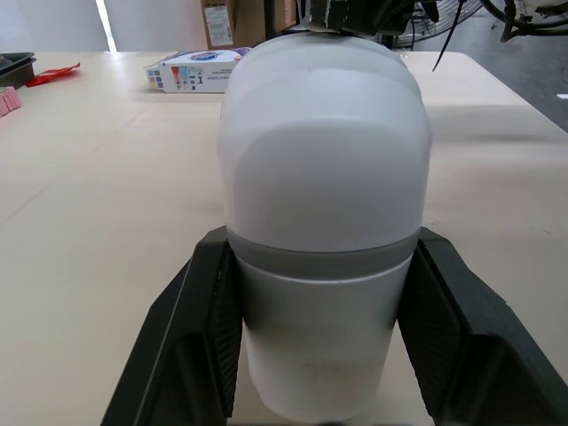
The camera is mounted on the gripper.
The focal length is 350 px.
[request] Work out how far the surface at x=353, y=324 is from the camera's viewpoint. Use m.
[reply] It's 0.073 metres away.
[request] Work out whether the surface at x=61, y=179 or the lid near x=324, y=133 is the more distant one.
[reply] The more distant is the surface at x=61, y=179.
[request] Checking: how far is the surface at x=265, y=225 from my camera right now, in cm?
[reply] Around 6.5 centimetres.
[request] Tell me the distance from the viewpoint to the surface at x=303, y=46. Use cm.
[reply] That's 7.1 centimetres.
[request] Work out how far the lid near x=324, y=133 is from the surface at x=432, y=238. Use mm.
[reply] Around 37 millimetres, point to point.
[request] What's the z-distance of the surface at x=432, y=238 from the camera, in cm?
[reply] 7.7 centimetres from the camera.
